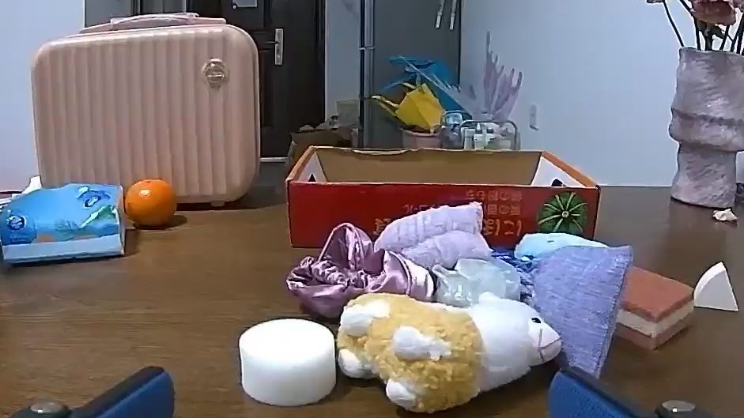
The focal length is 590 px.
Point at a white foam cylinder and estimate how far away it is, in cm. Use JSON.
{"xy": [287, 362], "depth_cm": 34.1}
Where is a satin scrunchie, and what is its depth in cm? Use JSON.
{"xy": [342, 275], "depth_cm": 44.8}
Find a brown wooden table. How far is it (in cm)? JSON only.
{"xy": [176, 299], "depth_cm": 49.4}
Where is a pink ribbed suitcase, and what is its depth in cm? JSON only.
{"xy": [145, 108], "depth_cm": 71.6}
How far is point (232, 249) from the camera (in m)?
0.62
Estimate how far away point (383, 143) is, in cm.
345.0
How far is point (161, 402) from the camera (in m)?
0.13
